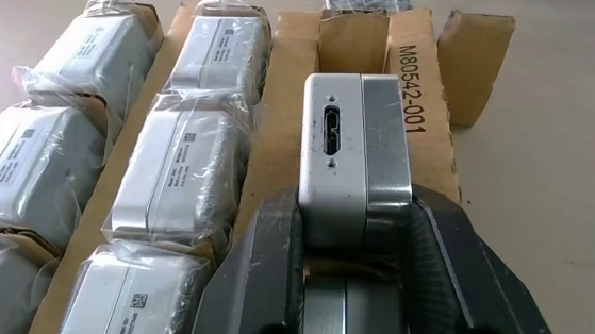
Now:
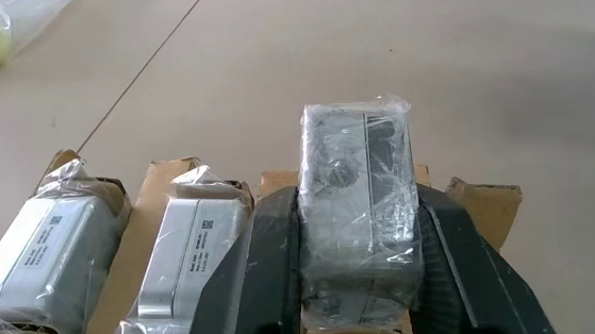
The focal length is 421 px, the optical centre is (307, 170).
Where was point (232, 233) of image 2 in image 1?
[251, 39]
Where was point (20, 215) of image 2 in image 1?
[70, 27]
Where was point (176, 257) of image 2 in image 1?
[201, 52]
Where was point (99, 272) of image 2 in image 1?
[137, 76]
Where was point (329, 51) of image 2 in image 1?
out of view
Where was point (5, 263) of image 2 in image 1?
[60, 57]
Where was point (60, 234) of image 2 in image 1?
[103, 39]
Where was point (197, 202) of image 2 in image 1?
[221, 18]
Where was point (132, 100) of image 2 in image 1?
out of view
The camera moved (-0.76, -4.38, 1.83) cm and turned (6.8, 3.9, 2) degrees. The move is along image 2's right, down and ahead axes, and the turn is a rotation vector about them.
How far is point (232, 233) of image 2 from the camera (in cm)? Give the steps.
Same point in image 1: (251, 39)
Lens distortion: small
Corrected for the turn = (251, 39) rotated by (-6.8, -3.9, -2) degrees = (220, 93)
Parallax in y = 93 - 233 = -140 px
Pixels from centre = 93 - 170 = -77 px
Depth = (focal length * move down - pixels from centre * move ahead) / parallax = (421 * (-4.38) - (-77) * 1.83) / (-140) = (-1843.98 - (-140.91)) / (-140) = -1703.07 / (-140) = 12.2 cm
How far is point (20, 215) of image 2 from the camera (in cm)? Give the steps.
Same point in image 1: (70, 27)
Lens distortion: small
Corrected for the turn = (70, 27) rotated by (-6.8, -3.9, -2) degrees = (35, 85)
Parallax in y = 85 - 215 = -130 px
Pixels from centre = 85 - 170 = -85 px
Depth = (focal length * move down - pixels from centre * move ahead) / parallax = (421 * (-4.38) - (-85) * 1.83) / (-130) = (-1843.98 - (-155.55)) / (-130) = -1688.43 / (-130) = 13.0 cm
